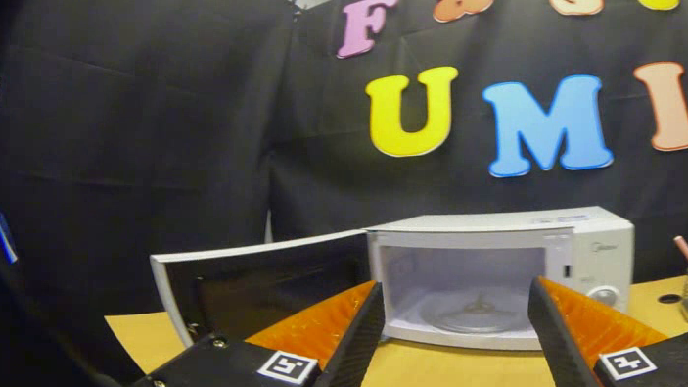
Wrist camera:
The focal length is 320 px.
(1) Give me the range from the camera to point (304, 229).
[A] 0.67 m
[B] 1.19 m
Solution: [B]
(2) camera to point (295, 43) distance pls
[A] 1.29 m
[B] 0.65 m
[C] 0.16 m
[D] 0.32 m
Solution: [A]
(3) Let me know the depth of the pink stick located at (687, 252).
[A] 0.20 m
[B] 0.30 m
Solution: [B]
(4) Which is nearer to the camera, would you say: the white box-shaped microwave located at (595, 250) or point (368, 380)?
[A] the white box-shaped microwave located at (595, 250)
[B] point (368, 380)
Solution: [A]
(5) Going by depth from the camera, is point (657, 170) the nearer one relative to point (497, 79)?
[A] Yes
[B] No
Solution: [A]
(6) Camera distance of point (468, 128)?
[A] 0.82 m
[B] 0.23 m
[C] 0.44 m
[D] 1.55 m
Solution: [A]
(7) distance from camera to point (393, 84)?
[A] 0.66 m
[B] 0.99 m
[C] 1.47 m
Solution: [B]
